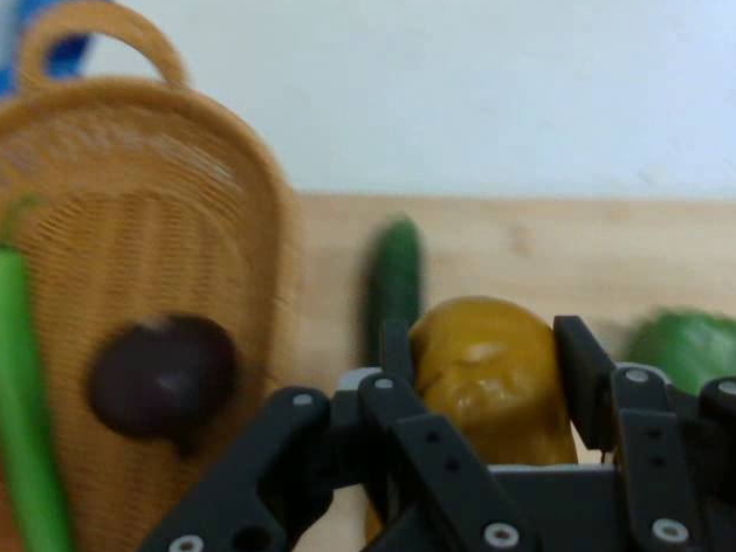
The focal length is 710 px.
**How far is pixel (359,166) from the yellow-brown pepper near (490,374) in centimetres? Answer in a sentence.**
The segment joining pixel (359,166) and the yellow-brown pepper near (490,374) has a length of 36.8 centimeters.

**Please estimate how far pixel (295,15) lies from pixel (9,282). Answer in centimetres. Answer in a sentence.**
In the real scene, pixel (295,15) and pixel (9,282) are separated by 30.4 centimeters, point to point.

**How far from pixel (74,147) is pixel (690,485) in centimetres? Answer in a sentence.**
The vector from pixel (690,485) to pixel (74,147) has a length of 44.6 centimeters.

**From the camera's point of view, is pixel (412,234) or the yellow-brown pepper near (490,374) farther away? Answer in a sentence.**
Seen from the camera, of the yellow-brown pepper near (490,374) and pixel (412,234) the further one is pixel (412,234).

